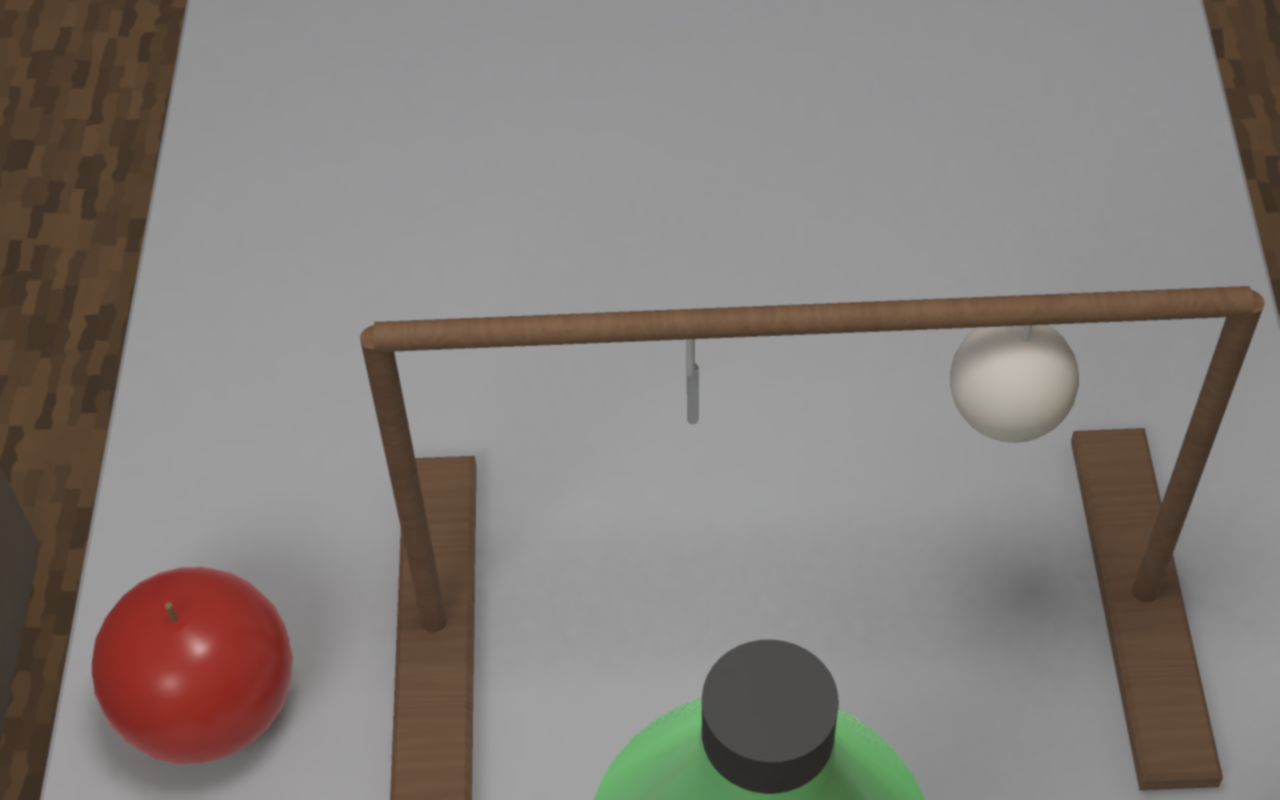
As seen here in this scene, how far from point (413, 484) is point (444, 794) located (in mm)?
125

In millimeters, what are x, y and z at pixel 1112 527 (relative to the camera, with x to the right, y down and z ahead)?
(191, 52, 817)

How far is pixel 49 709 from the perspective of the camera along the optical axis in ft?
4.994

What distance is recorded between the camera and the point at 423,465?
842mm

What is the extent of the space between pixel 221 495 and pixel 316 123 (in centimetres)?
21.5

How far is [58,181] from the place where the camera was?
183.7 cm

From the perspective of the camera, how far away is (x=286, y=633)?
2.511 ft

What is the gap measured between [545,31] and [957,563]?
0.359 m

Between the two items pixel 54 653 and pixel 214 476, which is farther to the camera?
pixel 54 653

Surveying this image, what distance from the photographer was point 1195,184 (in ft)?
3.086

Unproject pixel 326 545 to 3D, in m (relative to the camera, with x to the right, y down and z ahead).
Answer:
(-0.129, 0.060, 0.834)

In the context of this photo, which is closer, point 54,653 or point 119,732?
point 119,732

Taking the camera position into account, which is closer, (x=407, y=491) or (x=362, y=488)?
(x=407, y=491)

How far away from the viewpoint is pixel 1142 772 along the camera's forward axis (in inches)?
29.76

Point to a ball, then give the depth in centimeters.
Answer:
(1014, 381), 65.9 centimeters

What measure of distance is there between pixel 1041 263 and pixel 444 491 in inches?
11.50

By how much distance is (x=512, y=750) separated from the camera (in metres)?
0.778

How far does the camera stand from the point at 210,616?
2.422 feet
